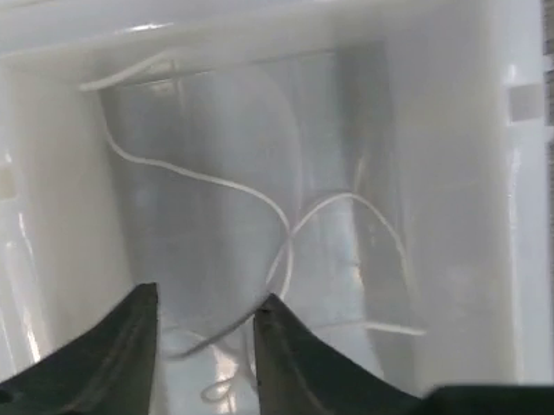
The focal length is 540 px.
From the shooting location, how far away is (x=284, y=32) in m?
0.137

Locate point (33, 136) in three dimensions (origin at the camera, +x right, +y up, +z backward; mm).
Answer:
(-53, 16, -114)

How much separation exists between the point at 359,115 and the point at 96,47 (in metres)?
0.099

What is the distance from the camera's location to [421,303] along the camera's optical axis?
187 millimetres

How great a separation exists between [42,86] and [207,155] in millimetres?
76

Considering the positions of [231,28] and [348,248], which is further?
[348,248]

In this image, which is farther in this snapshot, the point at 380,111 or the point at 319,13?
the point at 380,111

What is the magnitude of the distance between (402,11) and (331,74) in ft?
0.170

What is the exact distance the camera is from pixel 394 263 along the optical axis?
19.6 centimetres

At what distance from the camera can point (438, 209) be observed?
0.529 ft

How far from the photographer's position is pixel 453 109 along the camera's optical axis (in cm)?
14.2

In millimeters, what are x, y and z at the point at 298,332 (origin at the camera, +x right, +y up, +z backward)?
(4, -25, -109)

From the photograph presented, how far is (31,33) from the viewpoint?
109 mm

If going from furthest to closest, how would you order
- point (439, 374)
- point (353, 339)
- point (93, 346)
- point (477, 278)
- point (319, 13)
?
point (353, 339) → point (439, 374) → point (477, 278) → point (319, 13) → point (93, 346)

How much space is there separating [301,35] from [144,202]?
81 millimetres

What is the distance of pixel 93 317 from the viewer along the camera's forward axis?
0.138m

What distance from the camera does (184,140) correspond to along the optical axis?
0.612 feet

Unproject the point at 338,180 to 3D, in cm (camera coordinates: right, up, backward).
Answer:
(2.1, 0.9, -19.2)

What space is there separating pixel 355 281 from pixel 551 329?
0.078 meters

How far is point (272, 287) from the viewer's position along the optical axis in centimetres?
19.6

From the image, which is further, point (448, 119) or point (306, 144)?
point (306, 144)

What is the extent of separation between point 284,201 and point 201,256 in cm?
3.6

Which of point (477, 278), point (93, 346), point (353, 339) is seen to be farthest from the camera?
point (353, 339)
